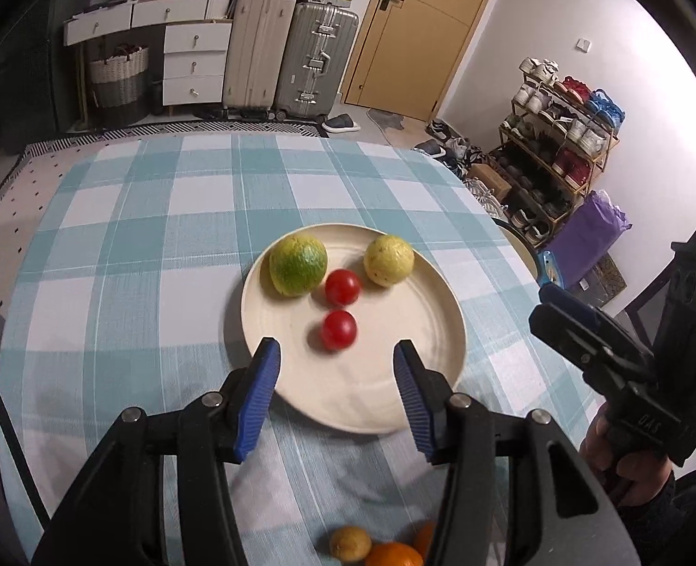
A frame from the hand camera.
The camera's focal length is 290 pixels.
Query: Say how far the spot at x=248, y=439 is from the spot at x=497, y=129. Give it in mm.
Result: 2426
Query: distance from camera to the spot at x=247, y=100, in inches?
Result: 54.4
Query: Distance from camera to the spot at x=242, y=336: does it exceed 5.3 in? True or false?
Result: True
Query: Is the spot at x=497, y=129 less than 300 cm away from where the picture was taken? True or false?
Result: True
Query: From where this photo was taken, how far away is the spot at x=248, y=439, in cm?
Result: 7.1
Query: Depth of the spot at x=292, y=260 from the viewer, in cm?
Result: 23.7
